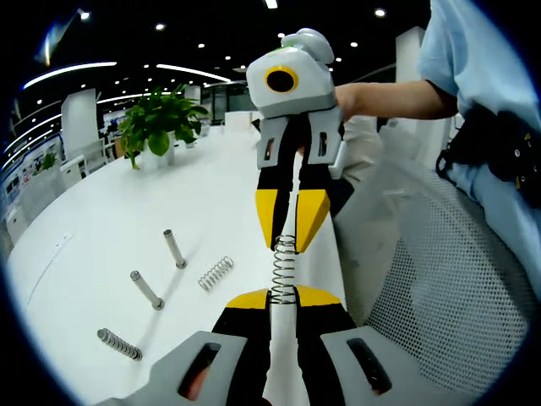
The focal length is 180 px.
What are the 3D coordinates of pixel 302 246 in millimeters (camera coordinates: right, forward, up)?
(17, 127, -30)

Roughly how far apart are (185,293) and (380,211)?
286mm

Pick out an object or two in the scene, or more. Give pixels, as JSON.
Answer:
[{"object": "spring", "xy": [286, 266]}]

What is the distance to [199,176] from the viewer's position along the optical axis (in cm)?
48.6

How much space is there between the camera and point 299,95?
0.451 ft

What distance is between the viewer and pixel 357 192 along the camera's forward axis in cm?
29.3

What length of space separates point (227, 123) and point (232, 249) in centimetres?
131.1

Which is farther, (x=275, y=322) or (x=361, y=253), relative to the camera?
(x=361, y=253)

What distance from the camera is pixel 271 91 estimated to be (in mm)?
138

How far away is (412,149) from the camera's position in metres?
0.899

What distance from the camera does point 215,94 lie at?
485.8cm

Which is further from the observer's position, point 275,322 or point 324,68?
point 275,322

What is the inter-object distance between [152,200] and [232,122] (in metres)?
1.132

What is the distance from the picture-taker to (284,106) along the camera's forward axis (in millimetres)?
155

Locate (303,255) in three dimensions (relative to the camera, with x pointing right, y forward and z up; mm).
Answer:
(37, 247, -71)

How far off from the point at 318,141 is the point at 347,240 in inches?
7.32

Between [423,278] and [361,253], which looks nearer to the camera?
[423,278]

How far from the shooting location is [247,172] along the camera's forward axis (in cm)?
51.6
